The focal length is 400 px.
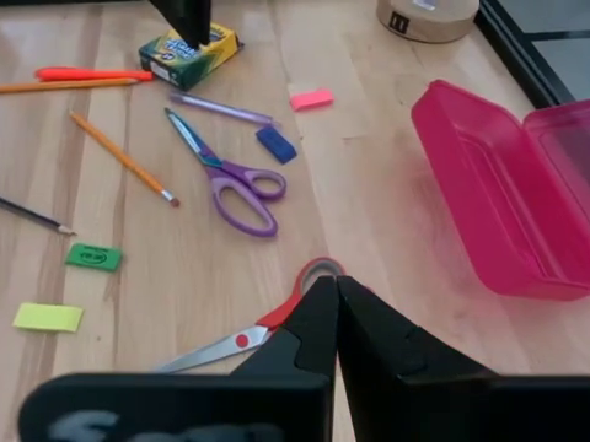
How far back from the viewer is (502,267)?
287 millimetres

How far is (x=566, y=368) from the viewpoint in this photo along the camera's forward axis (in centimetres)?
32.1

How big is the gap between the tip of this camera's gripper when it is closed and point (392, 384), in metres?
0.049

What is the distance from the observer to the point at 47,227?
0.367 metres

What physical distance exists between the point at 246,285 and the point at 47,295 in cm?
16.8

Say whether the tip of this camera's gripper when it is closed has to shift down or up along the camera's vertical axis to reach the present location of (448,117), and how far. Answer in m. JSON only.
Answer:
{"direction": "up", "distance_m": 0.110}

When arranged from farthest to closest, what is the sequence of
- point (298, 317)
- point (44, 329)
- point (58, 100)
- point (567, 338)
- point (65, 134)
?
1. point (58, 100)
2. point (65, 134)
3. point (567, 338)
4. point (44, 329)
5. point (298, 317)

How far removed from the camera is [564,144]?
17.45 inches

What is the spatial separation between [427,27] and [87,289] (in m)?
0.519

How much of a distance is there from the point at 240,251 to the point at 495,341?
9.17 inches

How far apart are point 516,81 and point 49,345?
597 millimetres

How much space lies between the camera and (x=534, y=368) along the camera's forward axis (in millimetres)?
320

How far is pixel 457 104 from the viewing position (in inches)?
16.09

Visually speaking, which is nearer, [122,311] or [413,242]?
[122,311]

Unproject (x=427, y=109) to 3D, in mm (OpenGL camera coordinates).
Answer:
(123, 104, -372)

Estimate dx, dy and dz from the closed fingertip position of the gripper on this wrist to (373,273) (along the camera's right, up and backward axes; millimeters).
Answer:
(60, -28, -251)

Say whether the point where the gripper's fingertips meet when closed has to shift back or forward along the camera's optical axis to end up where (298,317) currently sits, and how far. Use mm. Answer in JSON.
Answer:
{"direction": "back", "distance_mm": 30}

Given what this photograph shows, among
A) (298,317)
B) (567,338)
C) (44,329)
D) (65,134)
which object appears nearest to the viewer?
(298,317)

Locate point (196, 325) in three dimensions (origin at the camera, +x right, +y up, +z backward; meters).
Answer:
(-0.081, -0.086, -0.325)

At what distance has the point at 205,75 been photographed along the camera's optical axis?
0.490m

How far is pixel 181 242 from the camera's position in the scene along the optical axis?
0.366m

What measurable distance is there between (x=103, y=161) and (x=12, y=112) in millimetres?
137

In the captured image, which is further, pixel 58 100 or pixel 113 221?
pixel 58 100

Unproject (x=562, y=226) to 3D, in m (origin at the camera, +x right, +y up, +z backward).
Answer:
(0.252, -0.005, -0.373)

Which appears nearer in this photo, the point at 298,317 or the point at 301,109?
the point at 298,317

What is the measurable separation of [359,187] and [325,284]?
321mm

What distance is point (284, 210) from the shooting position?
1.284 ft
